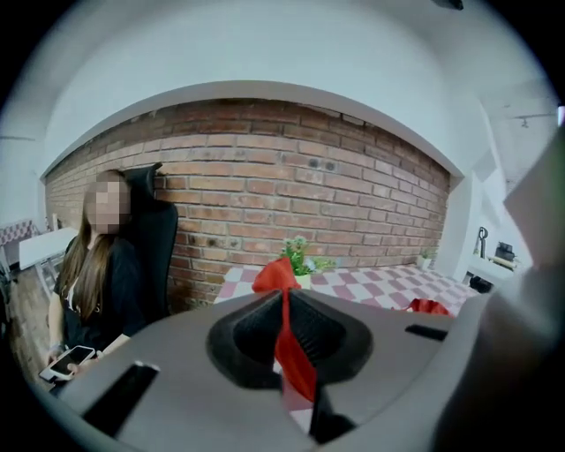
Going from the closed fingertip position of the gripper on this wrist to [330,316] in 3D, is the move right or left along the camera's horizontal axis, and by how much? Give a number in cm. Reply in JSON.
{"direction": "right", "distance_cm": 1.8}

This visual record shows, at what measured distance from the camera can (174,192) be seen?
0.460 metres

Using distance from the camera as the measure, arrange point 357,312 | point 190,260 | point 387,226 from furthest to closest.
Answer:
point 387,226 → point 190,260 → point 357,312

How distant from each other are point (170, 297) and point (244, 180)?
71.9 cm

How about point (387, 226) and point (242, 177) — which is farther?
point (387, 226)

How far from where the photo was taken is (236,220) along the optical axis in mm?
506

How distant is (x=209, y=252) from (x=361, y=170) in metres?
0.740

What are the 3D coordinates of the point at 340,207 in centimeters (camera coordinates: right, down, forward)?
(23.8, -7.7, 53.4)

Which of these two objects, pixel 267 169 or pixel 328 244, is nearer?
pixel 267 169

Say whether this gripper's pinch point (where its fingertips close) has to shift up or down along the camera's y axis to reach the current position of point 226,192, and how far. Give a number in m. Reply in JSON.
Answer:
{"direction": "up", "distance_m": 0.182}

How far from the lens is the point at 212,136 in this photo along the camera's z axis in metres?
0.434

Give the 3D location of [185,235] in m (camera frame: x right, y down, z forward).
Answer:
(-0.414, 0.042, 0.497)

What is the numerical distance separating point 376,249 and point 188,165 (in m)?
0.935

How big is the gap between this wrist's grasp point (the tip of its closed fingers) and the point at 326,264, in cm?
29.9

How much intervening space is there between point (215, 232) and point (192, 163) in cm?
29.5

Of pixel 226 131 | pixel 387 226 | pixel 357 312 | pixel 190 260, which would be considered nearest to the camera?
pixel 357 312

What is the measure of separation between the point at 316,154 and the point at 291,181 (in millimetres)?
147

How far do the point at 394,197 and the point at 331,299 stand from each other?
2.366ft

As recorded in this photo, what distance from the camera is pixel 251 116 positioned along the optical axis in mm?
431

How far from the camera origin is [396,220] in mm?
575

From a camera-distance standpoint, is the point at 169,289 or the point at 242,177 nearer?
the point at 242,177

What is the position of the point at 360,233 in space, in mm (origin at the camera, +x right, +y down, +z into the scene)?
(355, 37, 566)

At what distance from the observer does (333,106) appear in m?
0.382

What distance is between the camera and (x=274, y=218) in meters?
0.519

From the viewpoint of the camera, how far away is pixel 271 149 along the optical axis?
0.468 m

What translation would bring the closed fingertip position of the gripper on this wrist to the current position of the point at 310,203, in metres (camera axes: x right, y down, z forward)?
(0.099, -0.140, 0.410)

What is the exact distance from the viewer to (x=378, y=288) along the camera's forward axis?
0.432 metres
